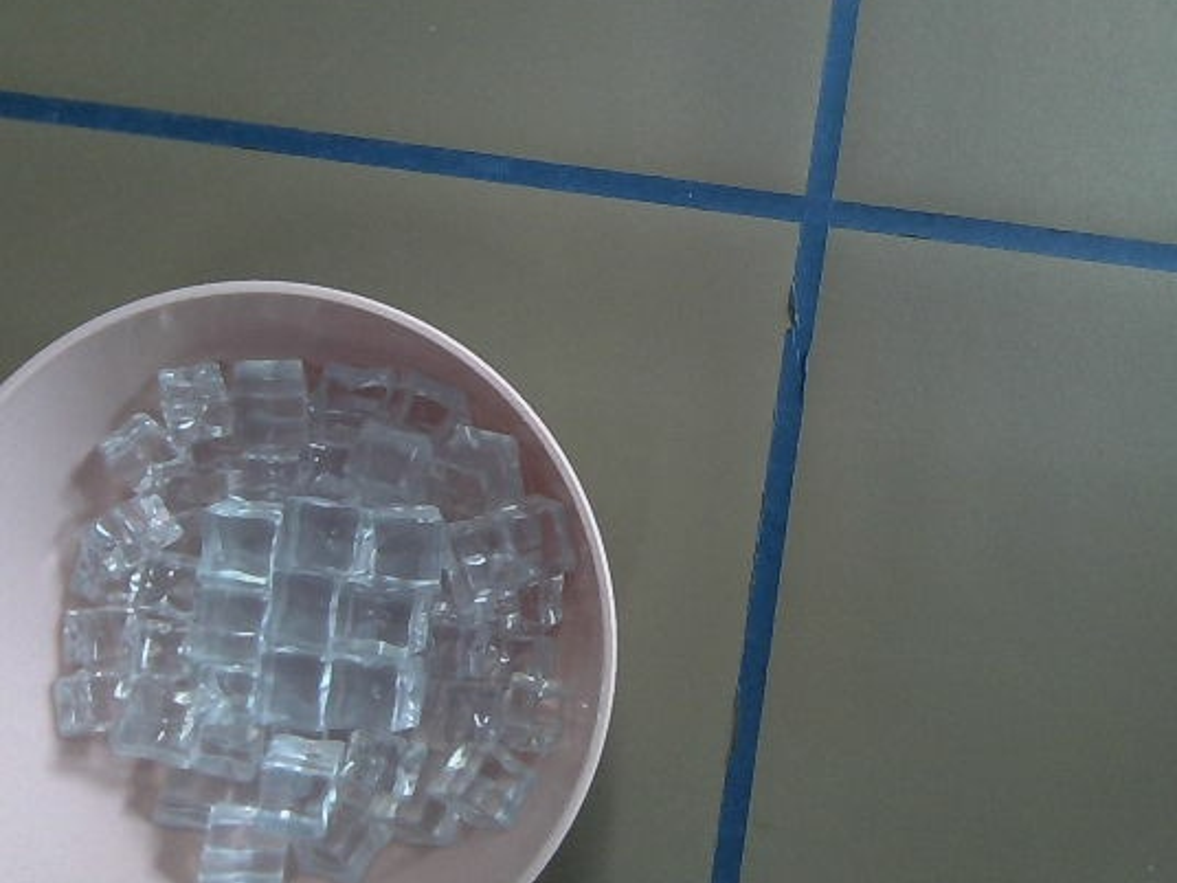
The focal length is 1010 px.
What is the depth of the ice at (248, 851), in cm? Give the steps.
True size: about 2.6 cm
Edges: (203, 851), (286, 851)
Size in pixels = 286 - 203 = 83 px
Depth = focal length * true size / size in pixels = 1010 * 2.6 / 83 = 31.6 cm
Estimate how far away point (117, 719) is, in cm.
32.6
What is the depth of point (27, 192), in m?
0.383
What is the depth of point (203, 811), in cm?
32.8
